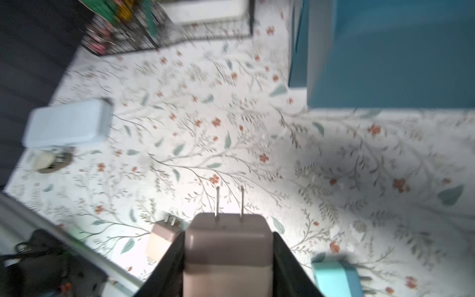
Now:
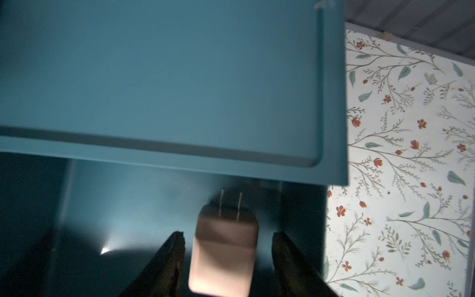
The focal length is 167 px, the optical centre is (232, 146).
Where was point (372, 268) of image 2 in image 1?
out of view
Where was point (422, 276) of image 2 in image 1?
out of view
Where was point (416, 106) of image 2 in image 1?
out of view
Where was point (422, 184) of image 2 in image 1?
out of view
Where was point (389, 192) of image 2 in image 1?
out of view
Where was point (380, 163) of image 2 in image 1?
out of view
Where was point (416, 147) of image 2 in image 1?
out of view
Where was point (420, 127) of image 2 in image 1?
out of view
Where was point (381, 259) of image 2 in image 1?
out of view
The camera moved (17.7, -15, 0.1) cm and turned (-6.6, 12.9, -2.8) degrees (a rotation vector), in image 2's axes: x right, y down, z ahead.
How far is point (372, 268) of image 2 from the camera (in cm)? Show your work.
In image 1: out of view, so can't triangulate
Depth by eye ≈ 26.7 cm
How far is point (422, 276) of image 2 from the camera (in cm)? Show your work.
In image 1: out of view, so can't triangulate
Depth by eye ≈ 26.5 cm
